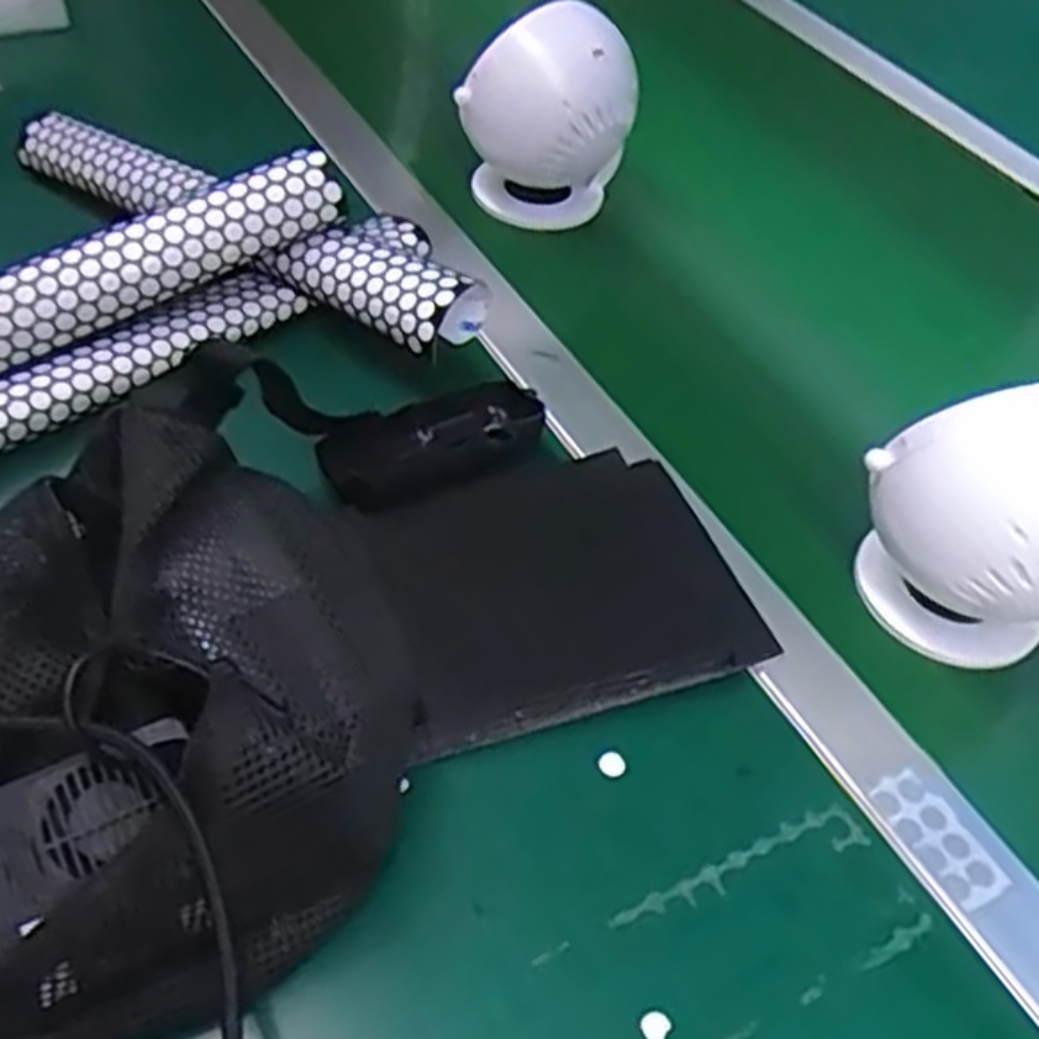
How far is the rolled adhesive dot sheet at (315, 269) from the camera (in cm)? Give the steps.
Edge pixels: (34, 118), (481, 328)
True size ≈ 27.7 cm
Size in pixels = √((481 − 34)² + (328 − 118)²) = 494 px
Focal length ≈ 1070 px
Distance from the camera = focal length × true size / size in pixels = 1070 × 27.7 / 494 = 60.0 cm
